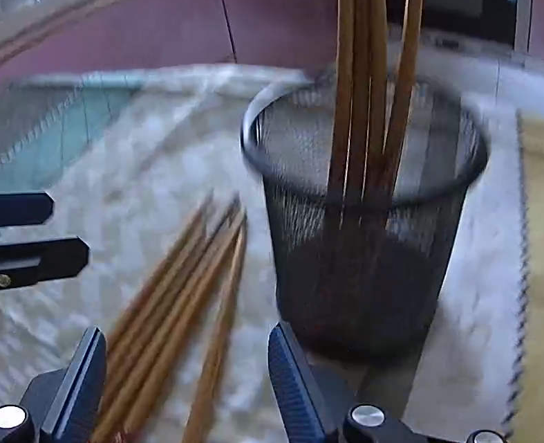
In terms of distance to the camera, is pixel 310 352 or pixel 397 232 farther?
pixel 310 352

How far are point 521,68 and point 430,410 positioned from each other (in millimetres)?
2369

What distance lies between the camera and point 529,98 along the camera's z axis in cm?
169.9

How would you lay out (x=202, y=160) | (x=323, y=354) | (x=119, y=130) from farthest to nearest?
(x=119, y=130) > (x=202, y=160) > (x=323, y=354)

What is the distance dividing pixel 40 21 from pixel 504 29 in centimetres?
217.3

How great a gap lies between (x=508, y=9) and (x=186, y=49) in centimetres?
178.5

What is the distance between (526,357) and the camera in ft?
0.556

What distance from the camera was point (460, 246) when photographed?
0.730 feet

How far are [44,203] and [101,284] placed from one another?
0.199 ft

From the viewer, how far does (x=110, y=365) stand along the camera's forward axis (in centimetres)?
18.5

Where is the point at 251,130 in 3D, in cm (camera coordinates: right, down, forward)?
(-0.7, -3.3, 15.1)

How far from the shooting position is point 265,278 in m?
0.223

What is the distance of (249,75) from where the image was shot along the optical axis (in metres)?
0.362

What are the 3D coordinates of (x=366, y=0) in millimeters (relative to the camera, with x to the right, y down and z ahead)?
(44, -92, 161)

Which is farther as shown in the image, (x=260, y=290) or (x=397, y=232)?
(x=260, y=290)

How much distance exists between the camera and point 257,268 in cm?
22.9

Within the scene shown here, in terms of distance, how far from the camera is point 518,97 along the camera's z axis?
1708mm

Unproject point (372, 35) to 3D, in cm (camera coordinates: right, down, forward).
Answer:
(4.5, -7.6, 16.3)

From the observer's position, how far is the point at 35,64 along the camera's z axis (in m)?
0.649

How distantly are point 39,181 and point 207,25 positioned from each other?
88.6cm

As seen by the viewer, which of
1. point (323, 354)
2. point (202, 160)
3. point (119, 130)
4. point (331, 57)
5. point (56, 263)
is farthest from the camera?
point (331, 57)

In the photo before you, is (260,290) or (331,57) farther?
(331,57)

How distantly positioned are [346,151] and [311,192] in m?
0.057
